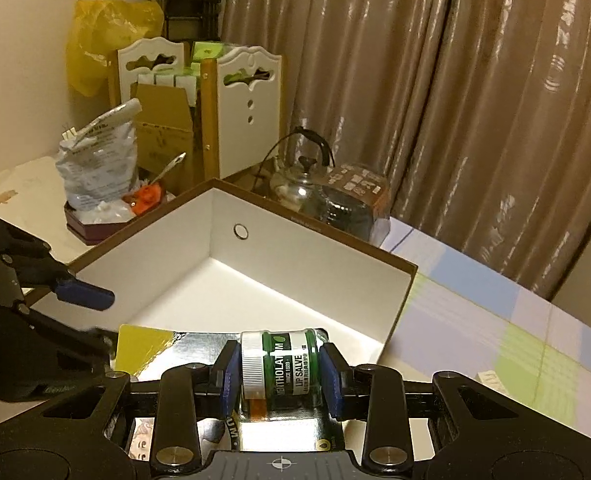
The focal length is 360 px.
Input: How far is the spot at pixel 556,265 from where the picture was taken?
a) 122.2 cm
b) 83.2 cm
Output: a
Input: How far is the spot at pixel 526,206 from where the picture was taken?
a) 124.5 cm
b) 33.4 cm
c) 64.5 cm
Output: a
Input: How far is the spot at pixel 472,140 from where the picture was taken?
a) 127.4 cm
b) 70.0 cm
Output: a
